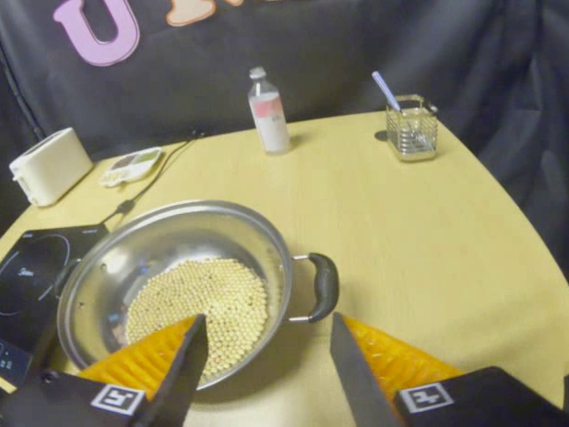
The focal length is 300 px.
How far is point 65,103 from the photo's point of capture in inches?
25.91

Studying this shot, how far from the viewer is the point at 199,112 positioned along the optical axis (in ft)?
2.267

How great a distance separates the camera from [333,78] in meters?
0.615

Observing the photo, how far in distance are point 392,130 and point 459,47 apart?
1.193 ft

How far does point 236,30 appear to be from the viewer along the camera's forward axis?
53.9 centimetres

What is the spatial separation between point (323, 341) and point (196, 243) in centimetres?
20.5

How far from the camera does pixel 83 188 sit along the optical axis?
0.636m

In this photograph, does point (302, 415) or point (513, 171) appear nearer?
point (302, 415)

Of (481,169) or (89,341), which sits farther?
(481,169)

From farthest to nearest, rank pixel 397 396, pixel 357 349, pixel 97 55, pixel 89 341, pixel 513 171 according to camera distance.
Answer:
pixel 513 171 → pixel 97 55 → pixel 89 341 → pixel 357 349 → pixel 397 396

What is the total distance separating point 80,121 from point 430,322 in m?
0.980

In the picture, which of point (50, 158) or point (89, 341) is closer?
point (89, 341)

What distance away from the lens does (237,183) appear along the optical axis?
1.687 feet

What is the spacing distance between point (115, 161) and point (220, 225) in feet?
1.777

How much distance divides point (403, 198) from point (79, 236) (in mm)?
485

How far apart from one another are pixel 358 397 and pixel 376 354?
0.022 meters

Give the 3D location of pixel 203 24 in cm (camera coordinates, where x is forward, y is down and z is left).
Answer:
(52.5, -48.0, 17.7)

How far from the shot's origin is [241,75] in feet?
2.029

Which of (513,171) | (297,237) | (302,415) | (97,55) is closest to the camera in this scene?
(302,415)

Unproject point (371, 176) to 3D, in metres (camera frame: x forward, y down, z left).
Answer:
(0.452, -0.064, -0.137)

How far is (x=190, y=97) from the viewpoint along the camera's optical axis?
662 millimetres

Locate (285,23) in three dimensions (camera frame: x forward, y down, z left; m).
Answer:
(0.524, -0.464, -0.008)

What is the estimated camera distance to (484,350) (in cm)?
19.8
